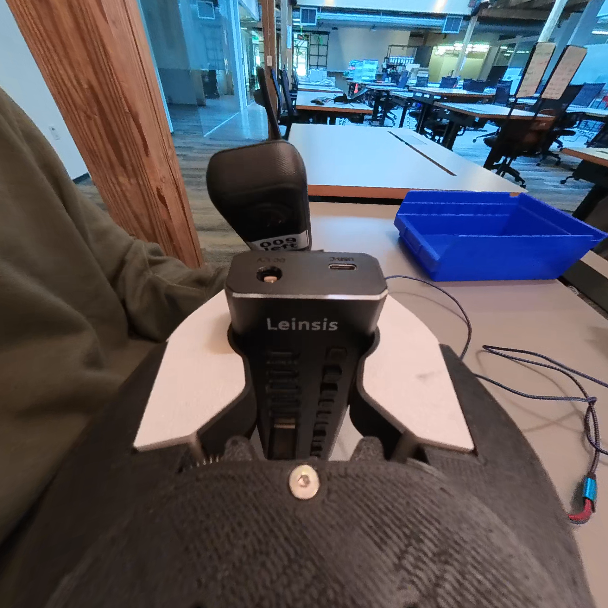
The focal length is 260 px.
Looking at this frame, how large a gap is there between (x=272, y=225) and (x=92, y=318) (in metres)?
0.26

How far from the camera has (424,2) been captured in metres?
4.96

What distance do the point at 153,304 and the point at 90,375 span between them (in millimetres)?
129

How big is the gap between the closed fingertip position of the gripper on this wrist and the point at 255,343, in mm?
62

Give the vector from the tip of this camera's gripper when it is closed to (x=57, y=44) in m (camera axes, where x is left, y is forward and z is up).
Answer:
(0.492, 0.364, 0.510)

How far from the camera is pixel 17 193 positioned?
0.22 meters

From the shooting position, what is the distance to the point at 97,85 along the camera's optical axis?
551 millimetres

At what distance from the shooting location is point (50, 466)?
18.5cm

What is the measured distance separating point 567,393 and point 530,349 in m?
0.07

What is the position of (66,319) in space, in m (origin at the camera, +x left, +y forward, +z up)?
(0.215, 0.232, -0.014)

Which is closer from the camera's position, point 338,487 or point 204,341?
point 338,487

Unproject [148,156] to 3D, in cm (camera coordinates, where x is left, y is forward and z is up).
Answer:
(39.7, 65.0, 37.6)

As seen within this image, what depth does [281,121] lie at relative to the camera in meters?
2.73

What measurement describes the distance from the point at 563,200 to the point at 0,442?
4.43m

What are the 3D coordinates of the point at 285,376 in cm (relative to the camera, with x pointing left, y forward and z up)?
(0.7, 10.2, -2.9)

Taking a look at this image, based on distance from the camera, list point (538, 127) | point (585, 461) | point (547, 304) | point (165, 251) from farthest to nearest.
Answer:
point (538, 127) → point (165, 251) → point (547, 304) → point (585, 461)

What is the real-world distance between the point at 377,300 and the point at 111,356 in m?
0.32

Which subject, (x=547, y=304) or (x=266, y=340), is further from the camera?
(x=547, y=304)

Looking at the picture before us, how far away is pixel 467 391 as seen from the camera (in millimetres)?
73

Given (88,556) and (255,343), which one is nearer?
(88,556)

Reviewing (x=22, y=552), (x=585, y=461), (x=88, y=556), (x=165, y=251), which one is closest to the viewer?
(x=88, y=556)

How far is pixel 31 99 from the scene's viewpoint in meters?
2.32

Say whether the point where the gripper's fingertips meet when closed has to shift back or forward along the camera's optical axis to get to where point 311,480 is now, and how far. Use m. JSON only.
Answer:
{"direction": "back", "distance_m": 0.093}

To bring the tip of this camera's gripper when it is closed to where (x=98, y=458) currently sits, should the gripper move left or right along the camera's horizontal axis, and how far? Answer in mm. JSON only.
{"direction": "left", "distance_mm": 46}

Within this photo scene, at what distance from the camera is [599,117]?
11.686 ft

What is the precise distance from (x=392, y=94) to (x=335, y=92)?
6.347 ft

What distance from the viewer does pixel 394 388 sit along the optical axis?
74 mm
